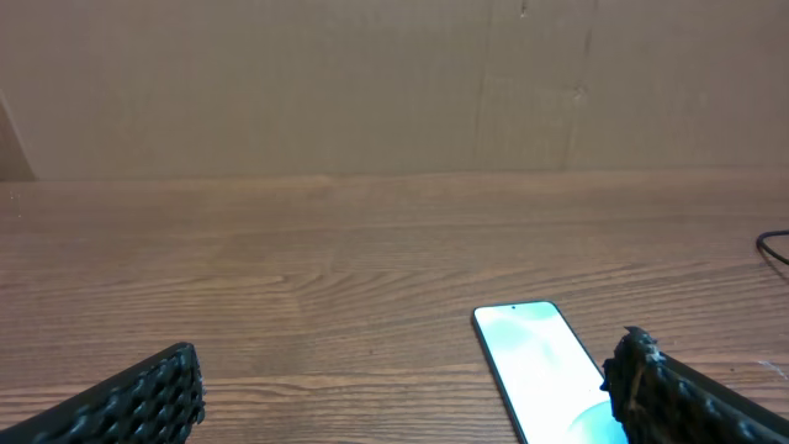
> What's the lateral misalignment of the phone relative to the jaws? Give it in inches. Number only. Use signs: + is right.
+4.4
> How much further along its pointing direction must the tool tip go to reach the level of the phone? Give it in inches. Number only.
5.9
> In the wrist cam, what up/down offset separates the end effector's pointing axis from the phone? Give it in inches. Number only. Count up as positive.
-6.1
